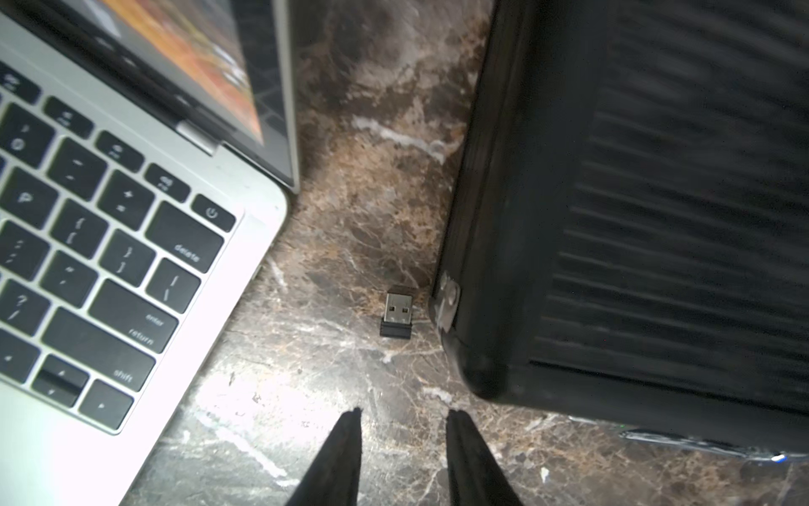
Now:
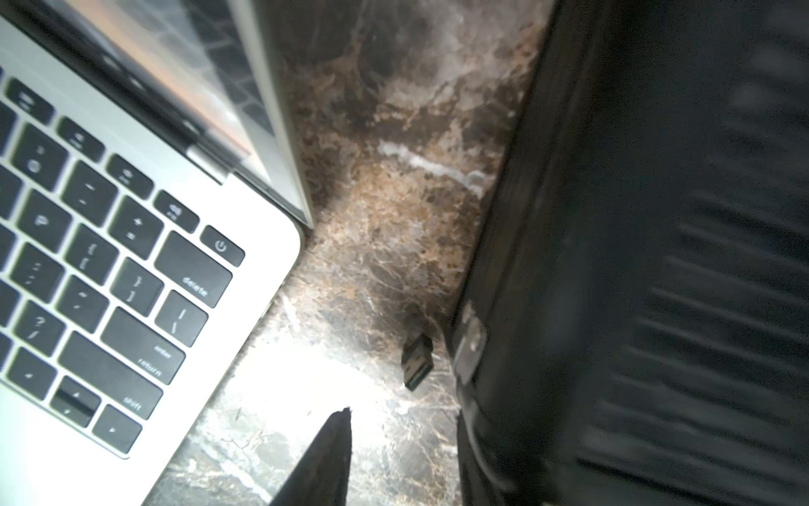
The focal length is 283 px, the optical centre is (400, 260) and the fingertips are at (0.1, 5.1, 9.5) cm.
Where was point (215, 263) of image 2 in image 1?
[206, 230]
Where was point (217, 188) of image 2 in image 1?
[207, 160]
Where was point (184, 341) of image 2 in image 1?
[177, 307]
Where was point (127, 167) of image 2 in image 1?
[116, 142]
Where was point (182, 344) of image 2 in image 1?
[174, 311]
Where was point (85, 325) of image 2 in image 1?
[71, 300]
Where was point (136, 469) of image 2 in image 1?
[127, 444]
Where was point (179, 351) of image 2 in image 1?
[172, 317]
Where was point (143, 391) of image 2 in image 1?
[134, 362]
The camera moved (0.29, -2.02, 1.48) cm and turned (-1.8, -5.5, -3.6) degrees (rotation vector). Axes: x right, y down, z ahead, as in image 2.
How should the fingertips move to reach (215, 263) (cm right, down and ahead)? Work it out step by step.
Match in image 1: (206, 230)
Lens distortion: small
Corrected for the turn = (206, 230) rotated by (1.8, 5.5, 3.6) degrees = (245, 212)
Disparity in y = 212 − 263 = -51 px
Pixels from centre = 212 − 260 = -48 px
Depth = (focal length × move down − pixels from centre × move ahead) / disparity = (283 × (-2.02) − (-48) × 1.48) / (-51) = (-571.66 − (-71.04)) / (-51) = -500.62 / (-51) = 9.8 cm
Right of the camera = (x − centre x) × depth / focal length = (215 − 400) × 9.8 / 283 = -6.4 cm
Down from the camera = (y − centre y) × depth / focal length = (263 − 260) × 9.8 / 283 = 0.1 cm
From the fingertips = (right, down, depth) − fingertips = (-6.4, 0.1, 9.8) − (0.1, 5.1, 9.5) = (-6.5, -5.0, 0.3) cm
Between the fingers? no
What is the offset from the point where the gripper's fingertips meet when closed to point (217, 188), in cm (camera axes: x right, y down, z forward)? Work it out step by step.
Match in image 1: (207, 160)
Lens distortion: small
Corrected for the turn = (207, 160) rotated by (1.8, 5.5, 3.6) degrees = (249, 145)
Disparity in y = 145 − 188 = -43 px
Pixels from centre = 145 − 260 = -115 px
Depth = (focal length × move down − pixels from centre × move ahead) / disparity = (283 × (-2.02) − (-115) × 1.48) / (-43) = (-571.66 − (-170.2)) / (-43) = -401.46 / (-43) = 9.3 cm
Right of the camera ≈ -6.1 cm
Down from the camera ≈ -2.2 cm
From the fingertips = (right, down, depth) − fingertips = (-6.1, -2.2, 9.3) − (0.1, 5.1, 9.5) = (-6.2, -7.3, -0.2) cm
Between the fingers? no
